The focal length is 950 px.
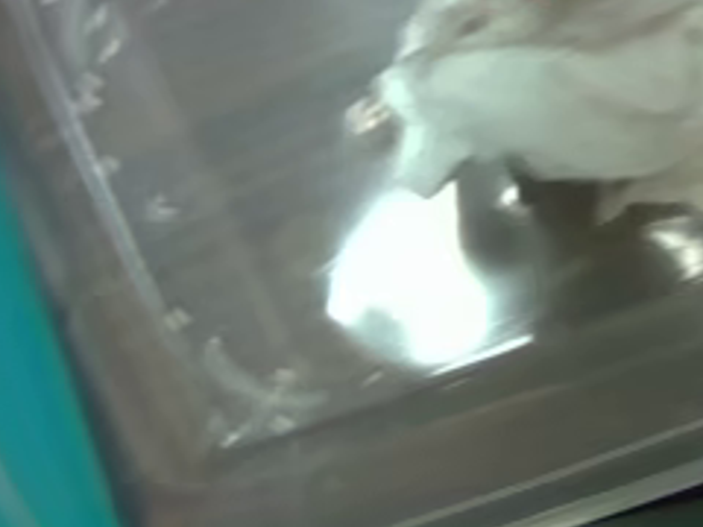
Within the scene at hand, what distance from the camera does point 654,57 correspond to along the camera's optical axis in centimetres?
21.3

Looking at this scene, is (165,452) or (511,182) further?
(165,452)

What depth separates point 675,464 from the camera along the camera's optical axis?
0.19 m

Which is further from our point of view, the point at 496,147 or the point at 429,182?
the point at 429,182

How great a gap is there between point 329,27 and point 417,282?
78 millimetres

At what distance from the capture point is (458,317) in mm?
290

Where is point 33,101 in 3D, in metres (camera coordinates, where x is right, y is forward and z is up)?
(-0.089, 0.302, 0.047)

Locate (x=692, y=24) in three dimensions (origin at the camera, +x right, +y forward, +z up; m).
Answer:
(0.083, 0.222, 0.059)

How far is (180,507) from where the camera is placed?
1.072 ft

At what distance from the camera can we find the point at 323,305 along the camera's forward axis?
0.976 ft

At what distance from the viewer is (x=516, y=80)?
0.21 m

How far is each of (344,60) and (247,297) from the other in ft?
0.25

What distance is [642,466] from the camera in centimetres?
19.2

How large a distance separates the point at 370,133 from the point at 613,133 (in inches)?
3.35

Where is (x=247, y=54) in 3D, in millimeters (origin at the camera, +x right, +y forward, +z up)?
(-28, 288, 61)

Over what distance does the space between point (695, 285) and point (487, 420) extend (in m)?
0.08

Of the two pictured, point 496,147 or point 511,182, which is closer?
point 496,147

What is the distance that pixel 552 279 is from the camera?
281mm

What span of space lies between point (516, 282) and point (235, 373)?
0.09 meters

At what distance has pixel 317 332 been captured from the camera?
300mm

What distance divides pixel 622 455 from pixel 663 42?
96 millimetres

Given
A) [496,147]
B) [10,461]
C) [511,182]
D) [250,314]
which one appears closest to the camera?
[496,147]

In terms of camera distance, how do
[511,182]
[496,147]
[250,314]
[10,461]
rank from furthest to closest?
1. [10,461]
2. [250,314]
3. [511,182]
4. [496,147]
